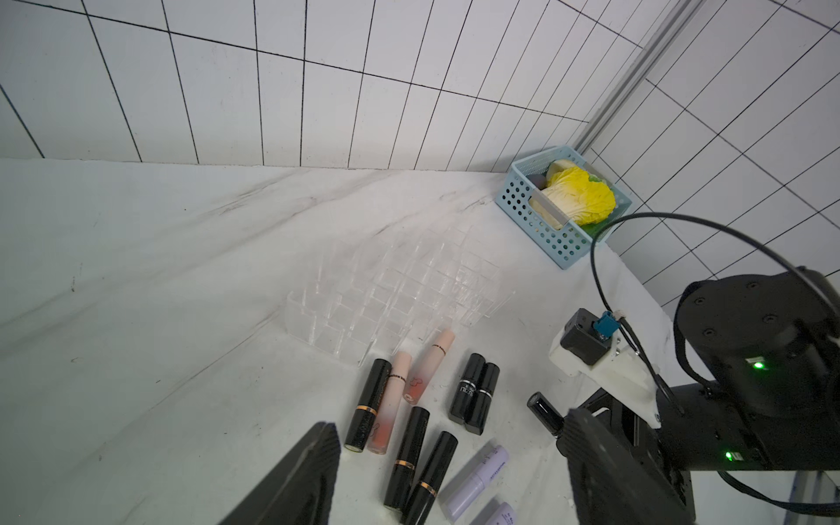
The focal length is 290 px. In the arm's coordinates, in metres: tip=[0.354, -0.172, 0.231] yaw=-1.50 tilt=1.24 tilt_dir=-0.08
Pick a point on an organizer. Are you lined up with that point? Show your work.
Organizer: at (383, 294)
Spot straight below the gripper: (334, 503)
Gap right in the image ≈ 0.016 m
Gap up in the image ≈ 0.196 m
Image right, in the arm's axes = (cos(yaw), sin(yaw)) = (cos(-1.50), sin(-1.50)) = (0.071, -0.997)
Image up, in the arm's axes = (-sin(yaw), cos(yaw)) = (0.997, 0.071)
Move = gap right · image right + gap up · image up = 0.016 · (0.071, -0.997) + 0.196 · (0.997, 0.071) = (0.197, -0.002) m
Target = tip + move = (0.354, -0.172) + (0.197, -0.002) = (0.551, -0.174) m
Distance to move = √(0.197² + (-0.002)²) = 0.197 m
Lined up (within 0.02 m)? 0.197 ≥ 0.02, so no
